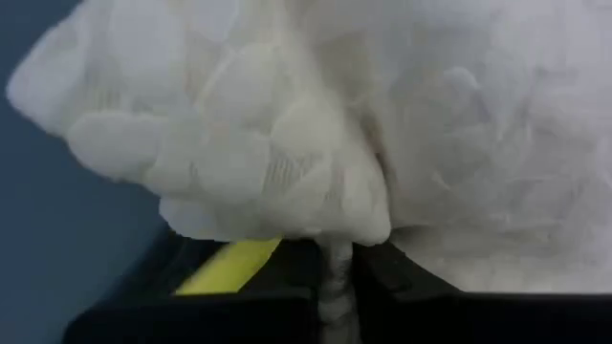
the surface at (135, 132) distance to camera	71 mm
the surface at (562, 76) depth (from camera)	79 mm
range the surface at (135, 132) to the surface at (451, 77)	78 mm
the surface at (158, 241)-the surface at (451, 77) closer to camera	the surface at (451, 77)
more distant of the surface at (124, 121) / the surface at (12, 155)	the surface at (12, 155)
